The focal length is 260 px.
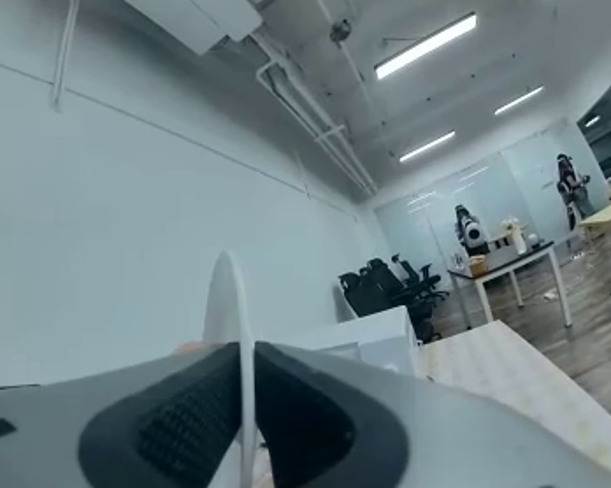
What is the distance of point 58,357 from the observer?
1.618 feet

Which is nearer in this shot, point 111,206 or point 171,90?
point 111,206

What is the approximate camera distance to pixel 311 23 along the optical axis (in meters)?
2.275

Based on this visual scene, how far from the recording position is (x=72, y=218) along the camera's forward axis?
0.639 metres

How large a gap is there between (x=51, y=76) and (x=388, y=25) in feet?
11.349

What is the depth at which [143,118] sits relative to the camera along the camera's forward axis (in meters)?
1.056

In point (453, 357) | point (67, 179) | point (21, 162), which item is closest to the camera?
point (21, 162)

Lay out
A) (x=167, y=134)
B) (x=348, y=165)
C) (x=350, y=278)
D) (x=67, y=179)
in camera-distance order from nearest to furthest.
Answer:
(x=67, y=179)
(x=167, y=134)
(x=350, y=278)
(x=348, y=165)

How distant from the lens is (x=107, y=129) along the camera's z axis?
84.9 cm

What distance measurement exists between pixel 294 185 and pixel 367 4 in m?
2.153

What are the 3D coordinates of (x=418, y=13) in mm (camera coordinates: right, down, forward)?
(1510, -2698, 2501)

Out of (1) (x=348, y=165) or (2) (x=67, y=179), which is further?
(1) (x=348, y=165)

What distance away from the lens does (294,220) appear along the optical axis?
2320 millimetres

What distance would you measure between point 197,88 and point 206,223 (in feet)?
3.864

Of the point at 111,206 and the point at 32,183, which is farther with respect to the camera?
the point at 111,206

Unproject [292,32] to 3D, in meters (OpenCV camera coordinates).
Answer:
(-0.050, -2.210, 2.307)

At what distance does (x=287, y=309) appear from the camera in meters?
1.678

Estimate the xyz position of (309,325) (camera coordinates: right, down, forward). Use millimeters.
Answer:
(40, 582, 1890)

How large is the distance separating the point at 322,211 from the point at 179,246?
234.1 centimetres

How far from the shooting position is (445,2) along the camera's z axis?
2.406 metres

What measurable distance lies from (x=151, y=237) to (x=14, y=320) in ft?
1.874

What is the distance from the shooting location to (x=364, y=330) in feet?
2.068

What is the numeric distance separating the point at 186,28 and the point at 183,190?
1083 mm
